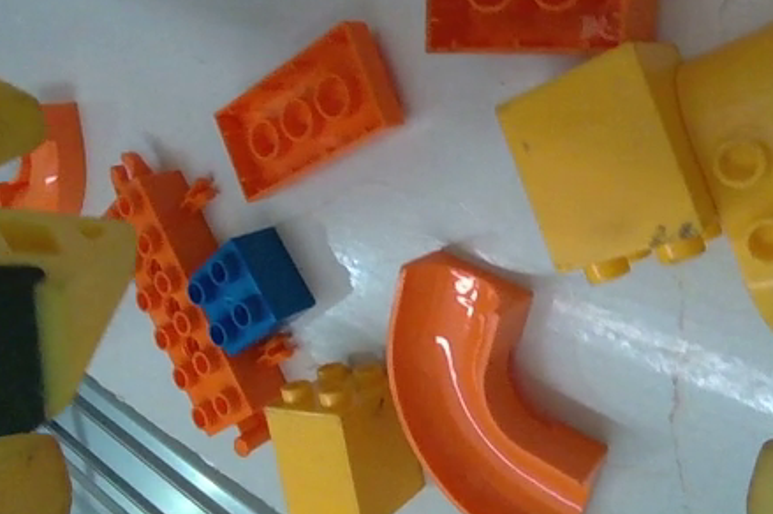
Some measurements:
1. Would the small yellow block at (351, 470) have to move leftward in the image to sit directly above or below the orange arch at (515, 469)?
no
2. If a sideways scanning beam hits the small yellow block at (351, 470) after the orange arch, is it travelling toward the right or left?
left
